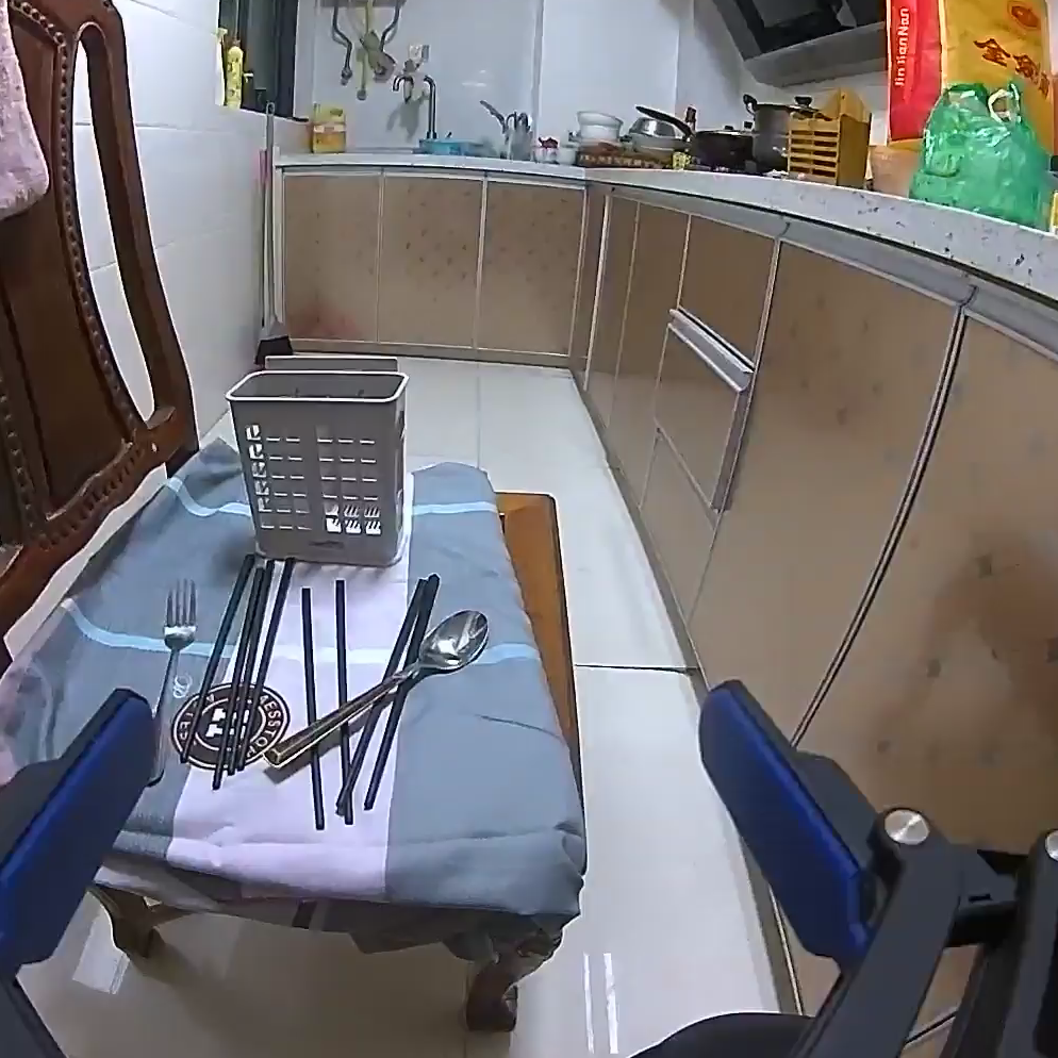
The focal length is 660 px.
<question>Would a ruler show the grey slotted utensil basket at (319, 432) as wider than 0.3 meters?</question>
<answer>nope</answer>
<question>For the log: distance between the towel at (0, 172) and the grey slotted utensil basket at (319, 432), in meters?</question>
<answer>About 0.333 meters.</answer>
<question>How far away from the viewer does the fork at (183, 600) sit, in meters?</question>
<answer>The camera is 0.531 meters from the fork at (183, 600).</answer>
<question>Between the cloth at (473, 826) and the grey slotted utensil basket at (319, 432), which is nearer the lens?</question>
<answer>Going with the cloth.</answer>
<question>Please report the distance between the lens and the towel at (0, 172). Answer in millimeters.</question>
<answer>That's 350 millimeters.</answer>
